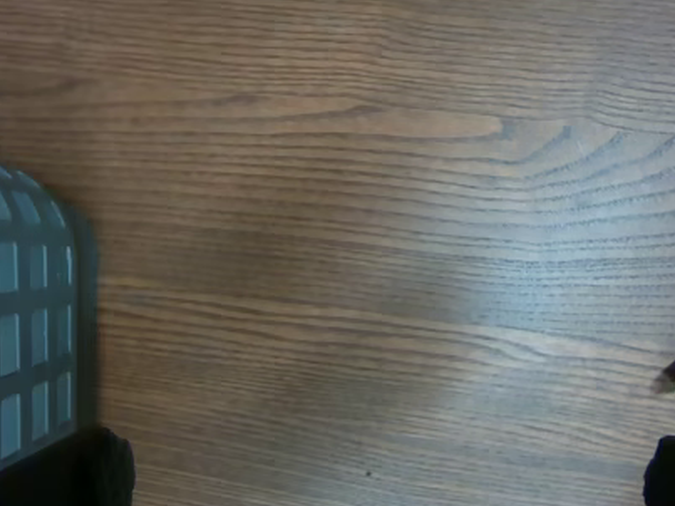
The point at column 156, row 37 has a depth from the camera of 350mm.
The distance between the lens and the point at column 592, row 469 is 304mm.
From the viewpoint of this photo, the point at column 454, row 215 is 318mm away.
